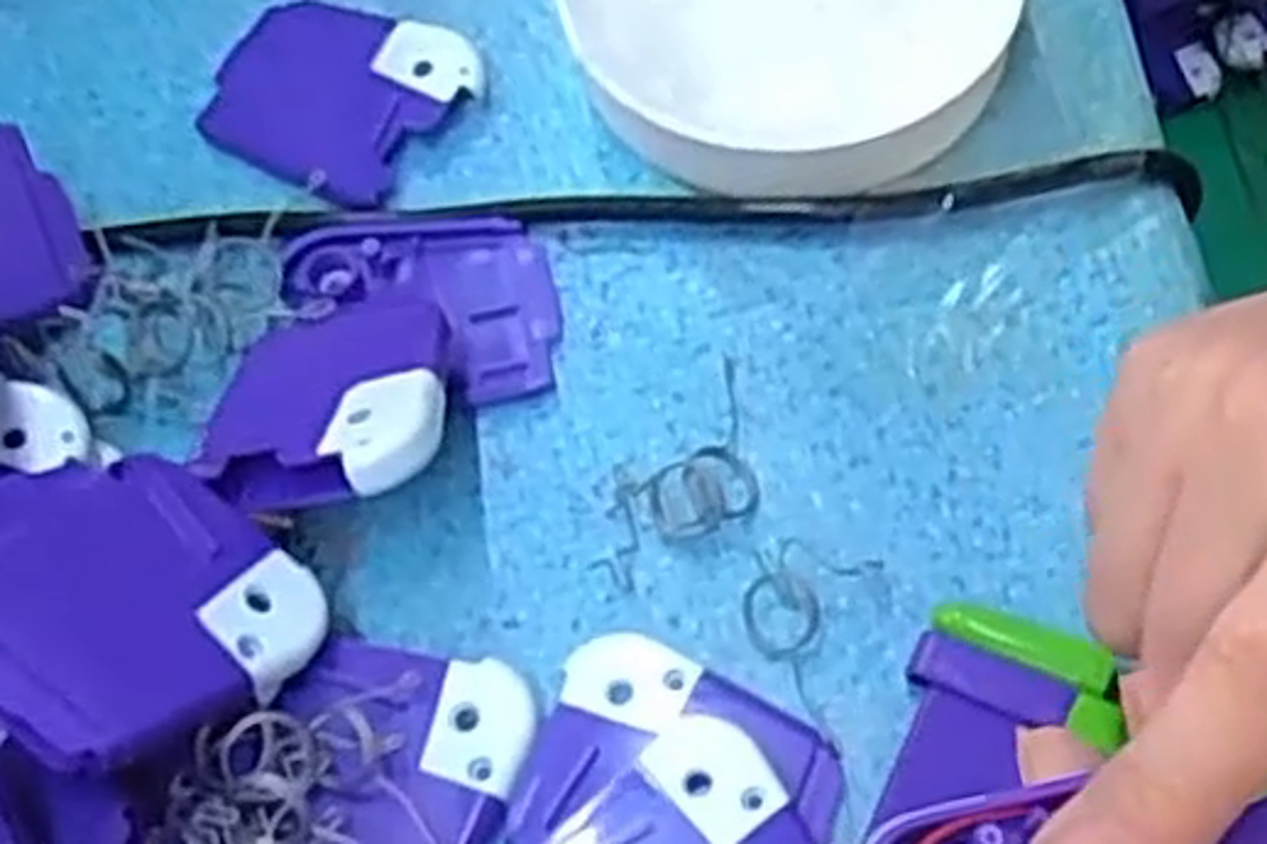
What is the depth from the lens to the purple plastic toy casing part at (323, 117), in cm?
37.3
